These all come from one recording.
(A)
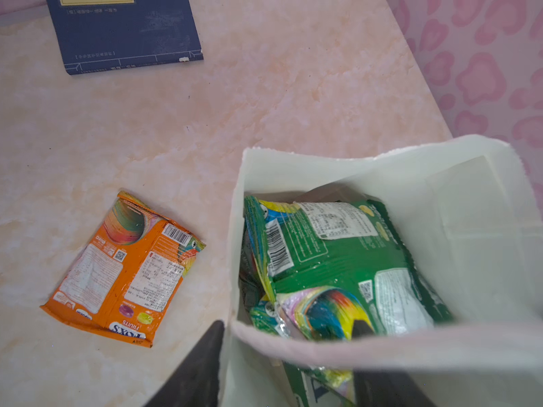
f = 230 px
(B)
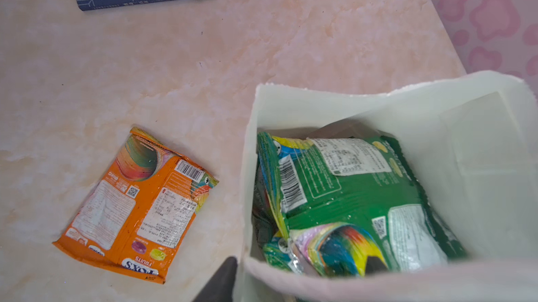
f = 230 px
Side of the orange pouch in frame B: left.
